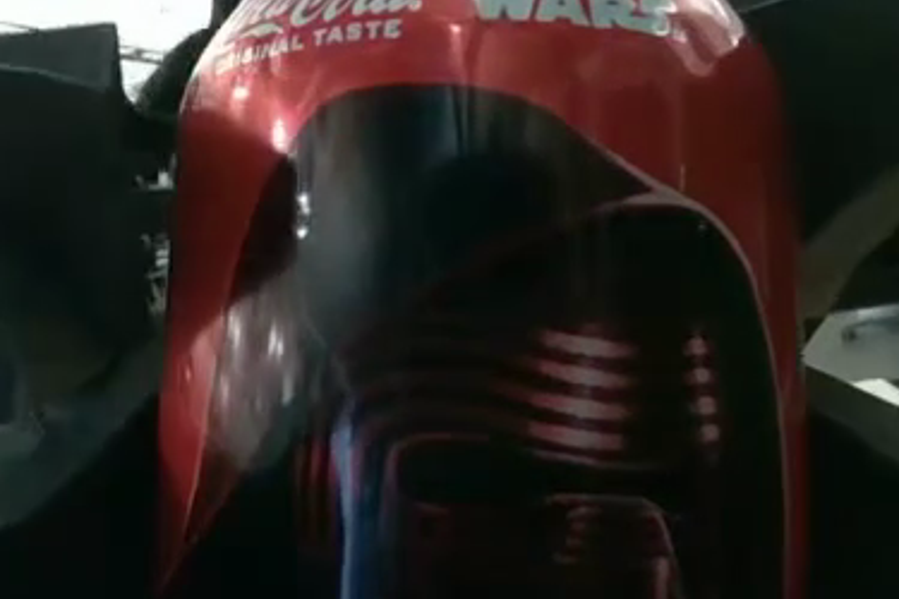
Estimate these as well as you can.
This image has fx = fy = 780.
Query: I need to know whether the red can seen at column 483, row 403 is less than 8 centimeters from the hand's fingertips.
Result: Yes.
